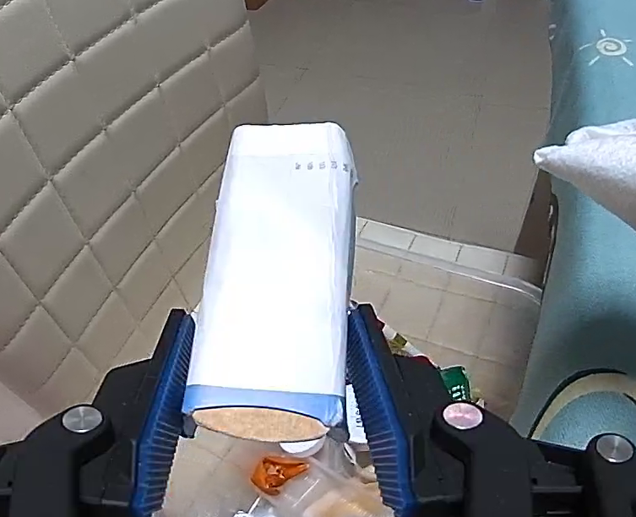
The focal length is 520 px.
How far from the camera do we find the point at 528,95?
1.486 metres

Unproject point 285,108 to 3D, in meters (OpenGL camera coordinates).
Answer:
(-0.097, 0.453, -1.528)

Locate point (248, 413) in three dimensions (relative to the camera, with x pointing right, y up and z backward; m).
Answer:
(-0.013, -0.030, -0.096)

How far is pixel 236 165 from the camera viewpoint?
133 mm

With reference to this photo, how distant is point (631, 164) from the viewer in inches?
4.63

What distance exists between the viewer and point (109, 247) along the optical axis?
407 mm

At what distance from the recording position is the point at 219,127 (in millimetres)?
485

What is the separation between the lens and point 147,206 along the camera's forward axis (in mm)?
434

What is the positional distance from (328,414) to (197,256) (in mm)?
459

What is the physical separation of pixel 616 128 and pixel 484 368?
0.361m

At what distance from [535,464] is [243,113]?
1.576 ft

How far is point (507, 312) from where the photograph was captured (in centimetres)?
38.2

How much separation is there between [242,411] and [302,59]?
174.9 cm

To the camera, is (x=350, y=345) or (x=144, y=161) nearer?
(x=350, y=345)

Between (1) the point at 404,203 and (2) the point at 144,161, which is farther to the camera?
(1) the point at 404,203

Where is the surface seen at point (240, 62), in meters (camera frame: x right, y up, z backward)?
(-0.073, 0.187, -0.470)

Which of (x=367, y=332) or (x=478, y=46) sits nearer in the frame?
(x=367, y=332)

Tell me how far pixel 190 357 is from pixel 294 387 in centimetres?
2.5

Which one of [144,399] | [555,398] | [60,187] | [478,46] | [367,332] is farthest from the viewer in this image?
[478,46]

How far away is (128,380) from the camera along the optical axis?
0.091m

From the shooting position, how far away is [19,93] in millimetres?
284

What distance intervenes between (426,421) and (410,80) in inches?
63.72

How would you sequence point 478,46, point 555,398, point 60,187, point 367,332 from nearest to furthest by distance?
point 367,332, point 555,398, point 60,187, point 478,46
